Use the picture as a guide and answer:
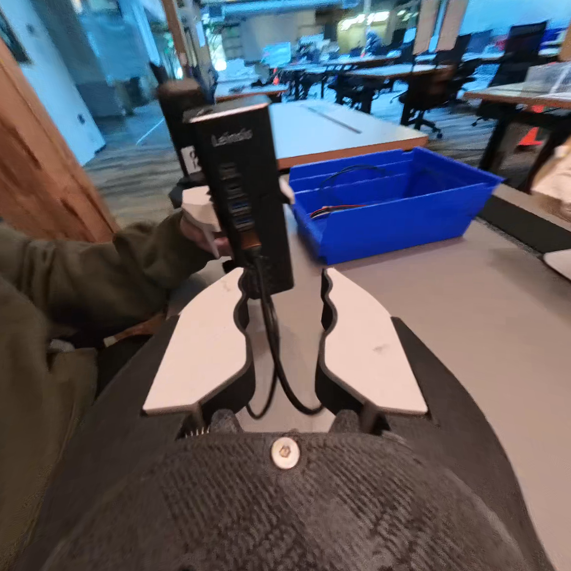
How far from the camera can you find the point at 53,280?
0.29 meters

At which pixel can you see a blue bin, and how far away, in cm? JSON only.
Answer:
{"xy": [401, 222], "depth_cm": 37.3}

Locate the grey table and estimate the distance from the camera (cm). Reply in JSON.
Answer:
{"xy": [448, 324], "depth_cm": 30.4}

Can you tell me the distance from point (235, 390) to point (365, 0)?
7809mm

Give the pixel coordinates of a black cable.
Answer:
(271, 333)

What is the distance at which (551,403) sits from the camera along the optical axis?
231 mm

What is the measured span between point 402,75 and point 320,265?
3.26m

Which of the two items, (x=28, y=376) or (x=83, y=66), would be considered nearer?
(x=28, y=376)

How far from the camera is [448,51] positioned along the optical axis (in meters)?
2.70

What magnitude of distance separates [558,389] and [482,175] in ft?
1.06

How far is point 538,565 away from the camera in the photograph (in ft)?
0.13

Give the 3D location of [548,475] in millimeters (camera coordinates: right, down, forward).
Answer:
(214, 154, 194)

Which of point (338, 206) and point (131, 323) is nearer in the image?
point (131, 323)

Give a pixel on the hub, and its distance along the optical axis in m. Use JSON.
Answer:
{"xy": [244, 191], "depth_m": 0.169}

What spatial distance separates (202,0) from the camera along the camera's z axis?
488.9 centimetres

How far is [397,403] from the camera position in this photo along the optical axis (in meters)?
0.06

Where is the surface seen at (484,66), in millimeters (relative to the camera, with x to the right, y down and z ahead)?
(3497, -3863, 4220)

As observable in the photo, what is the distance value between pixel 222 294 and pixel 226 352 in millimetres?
33

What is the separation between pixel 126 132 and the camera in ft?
15.60

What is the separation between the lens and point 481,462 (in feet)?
0.17

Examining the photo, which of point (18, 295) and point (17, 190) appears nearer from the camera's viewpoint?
point (18, 295)
